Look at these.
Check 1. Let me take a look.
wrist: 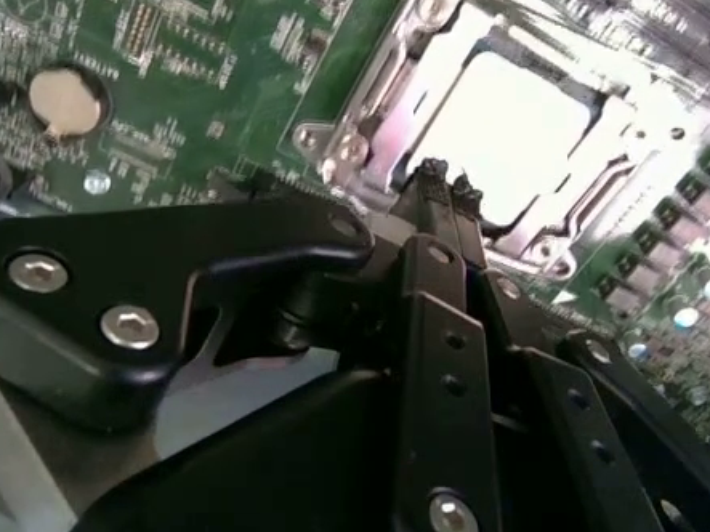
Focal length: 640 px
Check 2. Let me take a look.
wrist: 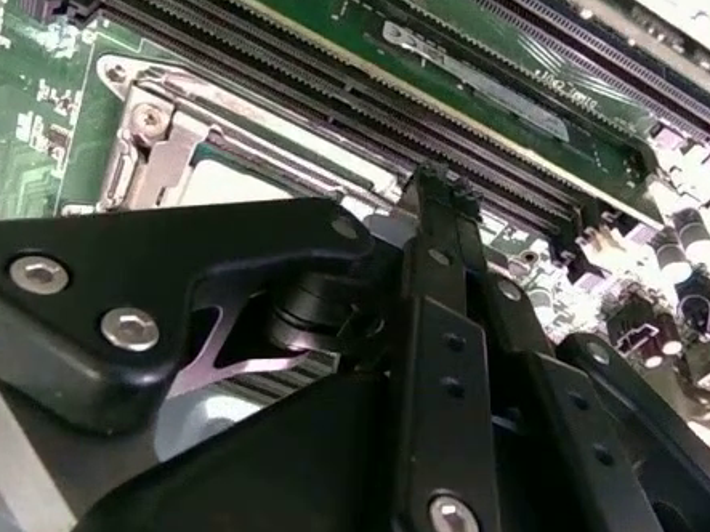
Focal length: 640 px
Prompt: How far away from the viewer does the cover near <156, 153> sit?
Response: 17.1 cm

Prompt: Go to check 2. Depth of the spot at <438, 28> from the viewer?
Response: 14.5 cm

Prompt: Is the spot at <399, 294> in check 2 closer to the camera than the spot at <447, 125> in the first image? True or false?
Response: true

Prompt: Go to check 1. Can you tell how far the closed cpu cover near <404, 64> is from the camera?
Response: 17.1 cm

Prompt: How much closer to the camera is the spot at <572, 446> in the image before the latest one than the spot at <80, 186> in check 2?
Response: 11.3 cm

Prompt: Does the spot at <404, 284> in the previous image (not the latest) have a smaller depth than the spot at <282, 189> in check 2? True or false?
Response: true

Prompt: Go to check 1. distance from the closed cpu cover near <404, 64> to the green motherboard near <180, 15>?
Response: 6.3 cm

